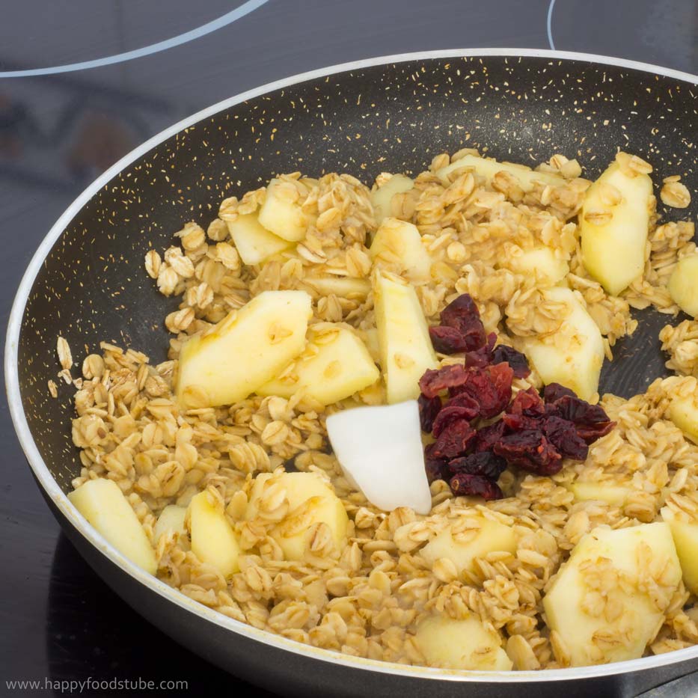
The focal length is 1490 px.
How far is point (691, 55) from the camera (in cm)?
47.8
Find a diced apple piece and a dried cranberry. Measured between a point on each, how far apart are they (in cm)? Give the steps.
Diced apple piece: at (613, 593), depth ≈ 31.9 cm
Dried cranberry: at (530, 452), depth ≈ 35.0 cm
Offset across the image ≈ 3.1 cm
Depth offset = 35.0 - 31.9 = 3.1 cm
Straight-line distance = √(offset across the image² + depth offset²) = √(3.1² + 3.1²) = 4.4 cm
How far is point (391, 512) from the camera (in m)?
0.348
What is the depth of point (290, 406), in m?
0.372
